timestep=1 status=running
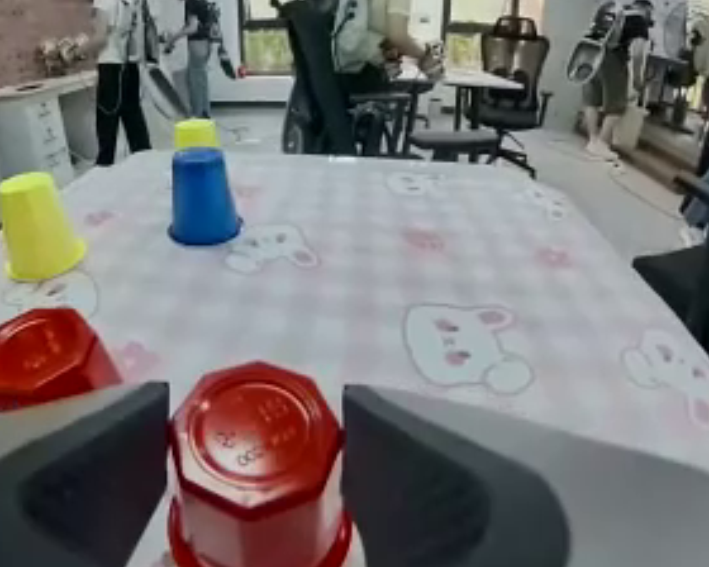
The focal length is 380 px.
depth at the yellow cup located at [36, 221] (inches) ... 9
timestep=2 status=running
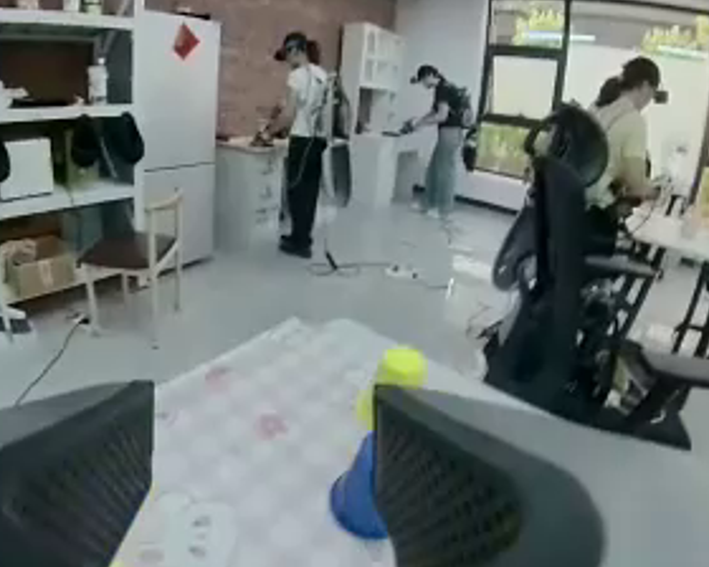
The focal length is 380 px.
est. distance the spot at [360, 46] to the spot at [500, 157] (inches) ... 85
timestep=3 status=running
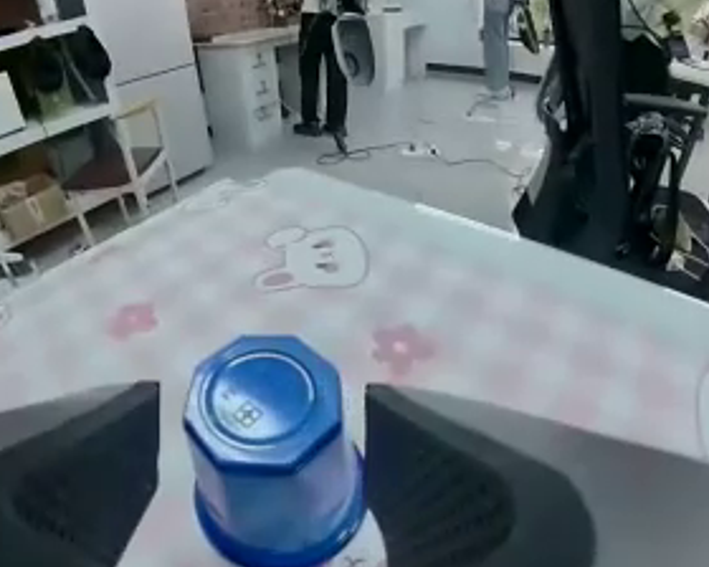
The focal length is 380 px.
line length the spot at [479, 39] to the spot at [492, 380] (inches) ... 179
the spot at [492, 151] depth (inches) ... 92
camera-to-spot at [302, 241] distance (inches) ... 12
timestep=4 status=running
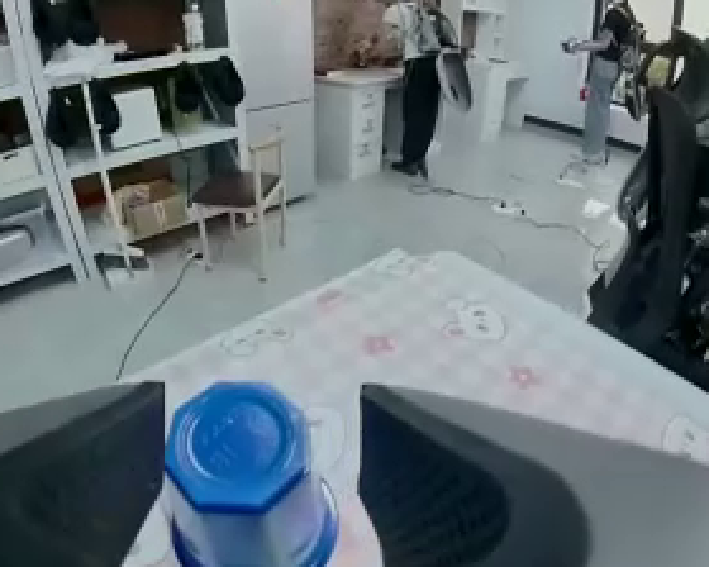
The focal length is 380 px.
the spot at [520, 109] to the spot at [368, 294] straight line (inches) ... 176
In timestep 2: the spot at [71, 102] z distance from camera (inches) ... 51
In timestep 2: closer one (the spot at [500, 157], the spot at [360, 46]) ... spot at [360, 46]
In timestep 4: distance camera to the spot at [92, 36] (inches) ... 44
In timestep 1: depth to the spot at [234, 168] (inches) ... 19
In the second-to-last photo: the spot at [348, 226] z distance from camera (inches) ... 13
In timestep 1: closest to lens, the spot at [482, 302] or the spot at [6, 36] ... spot at [482, 302]
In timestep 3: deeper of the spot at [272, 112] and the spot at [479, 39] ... spot at [479, 39]
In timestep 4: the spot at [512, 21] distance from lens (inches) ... 146
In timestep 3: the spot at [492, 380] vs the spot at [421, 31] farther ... spot at [421, 31]
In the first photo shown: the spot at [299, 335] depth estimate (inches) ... 10
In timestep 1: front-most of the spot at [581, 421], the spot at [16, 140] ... spot at [581, 421]
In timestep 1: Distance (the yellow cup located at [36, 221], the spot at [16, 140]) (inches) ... 100
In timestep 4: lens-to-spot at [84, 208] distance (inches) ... 75
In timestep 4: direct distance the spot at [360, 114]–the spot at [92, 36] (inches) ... 73
